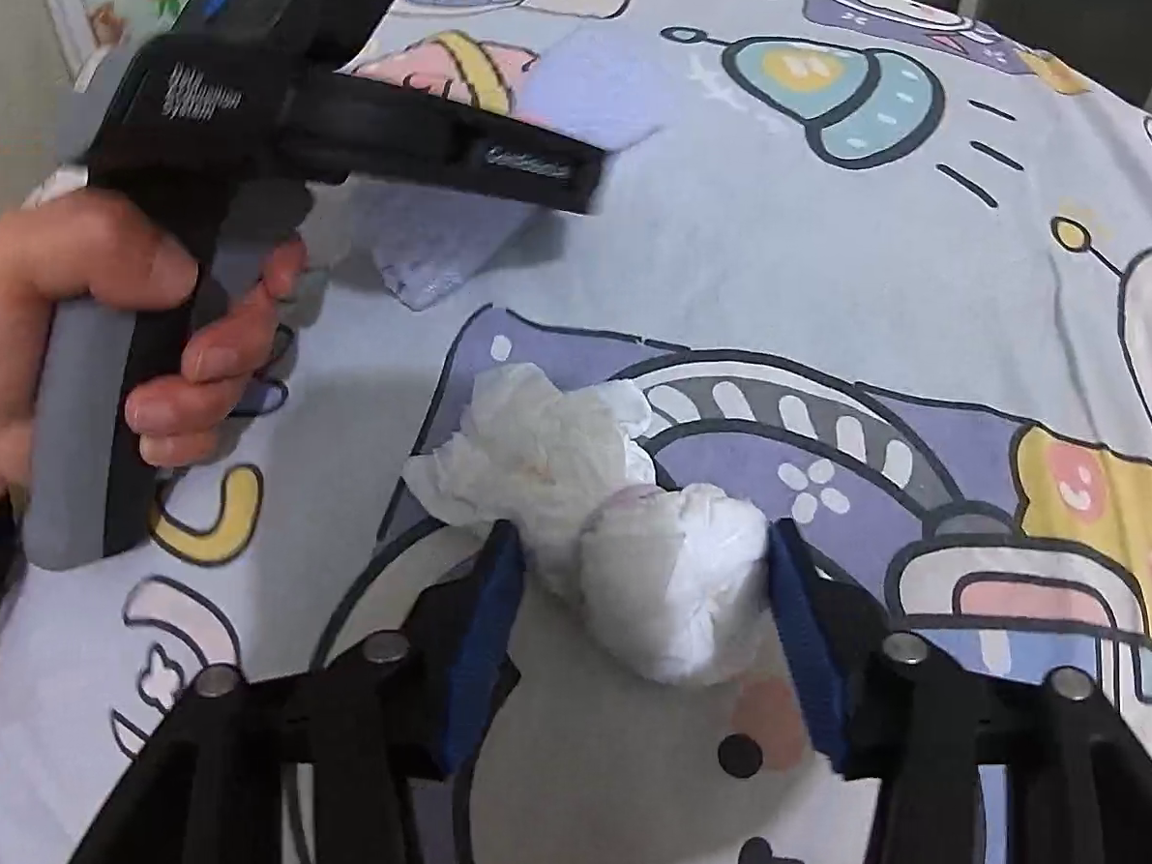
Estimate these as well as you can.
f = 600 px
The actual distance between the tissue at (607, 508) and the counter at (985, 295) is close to 6.2 inches.
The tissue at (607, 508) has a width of 1.4 inches.
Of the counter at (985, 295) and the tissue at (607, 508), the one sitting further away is the counter.
